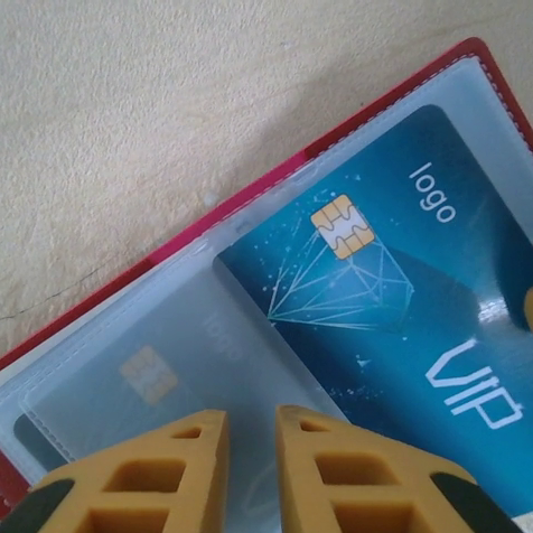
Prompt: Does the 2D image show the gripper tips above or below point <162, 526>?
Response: above

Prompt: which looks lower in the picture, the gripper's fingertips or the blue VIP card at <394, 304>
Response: the gripper's fingertips

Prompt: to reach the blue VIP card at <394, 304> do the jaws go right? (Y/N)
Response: Y

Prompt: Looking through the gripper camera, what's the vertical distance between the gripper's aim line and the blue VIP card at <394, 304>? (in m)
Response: up 0.027 meters

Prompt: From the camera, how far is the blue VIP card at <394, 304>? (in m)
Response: about 0.087 meters

